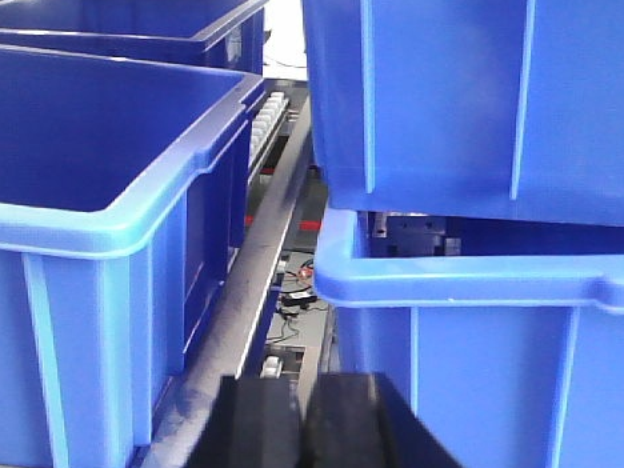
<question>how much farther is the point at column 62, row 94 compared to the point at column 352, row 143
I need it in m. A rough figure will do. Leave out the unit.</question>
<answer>0.27</answer>
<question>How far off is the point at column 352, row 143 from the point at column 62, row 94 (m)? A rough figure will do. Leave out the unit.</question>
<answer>0.37</answer>
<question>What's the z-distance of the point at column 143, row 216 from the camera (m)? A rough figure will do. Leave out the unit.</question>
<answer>0.30</answer>
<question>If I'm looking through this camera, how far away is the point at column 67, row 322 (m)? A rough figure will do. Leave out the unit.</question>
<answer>0.31</answer>
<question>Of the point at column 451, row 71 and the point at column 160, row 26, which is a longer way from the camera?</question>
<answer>point at column 160, row 26</answer>
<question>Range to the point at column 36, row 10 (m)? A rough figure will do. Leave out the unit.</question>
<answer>1.04</answer>
